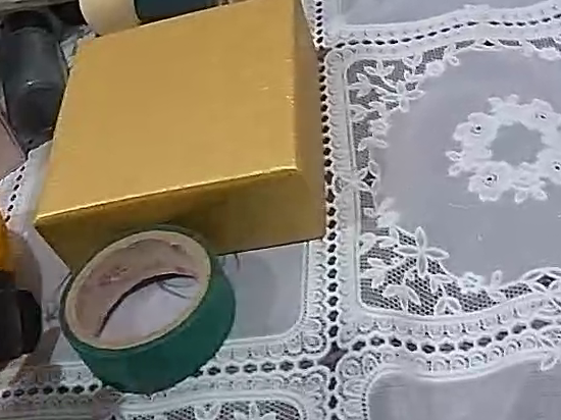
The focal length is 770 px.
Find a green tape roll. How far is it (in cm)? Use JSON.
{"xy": [177, 349], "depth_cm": 20.1}
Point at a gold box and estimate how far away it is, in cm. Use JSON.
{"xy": [189, 119], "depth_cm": 22.7}
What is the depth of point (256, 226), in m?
0.226
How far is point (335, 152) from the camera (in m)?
0.249
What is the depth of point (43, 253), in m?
0.257
